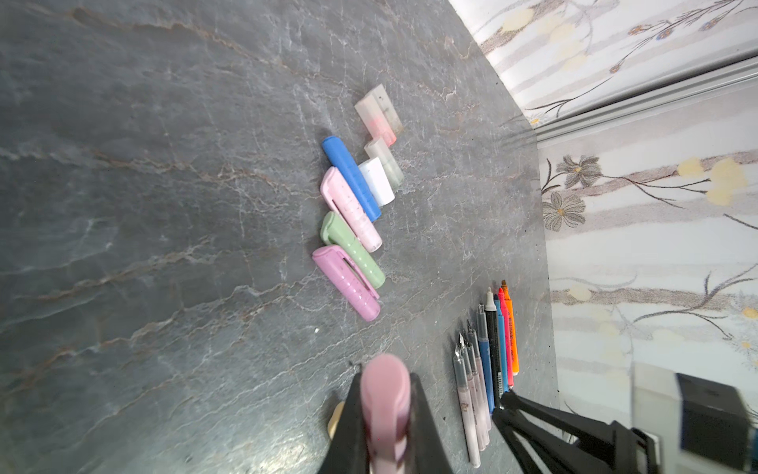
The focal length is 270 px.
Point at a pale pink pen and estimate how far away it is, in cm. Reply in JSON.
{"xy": [385, 379], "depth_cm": 7.1}
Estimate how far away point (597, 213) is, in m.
0.66
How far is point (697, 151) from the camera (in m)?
0.55
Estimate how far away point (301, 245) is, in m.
0.15
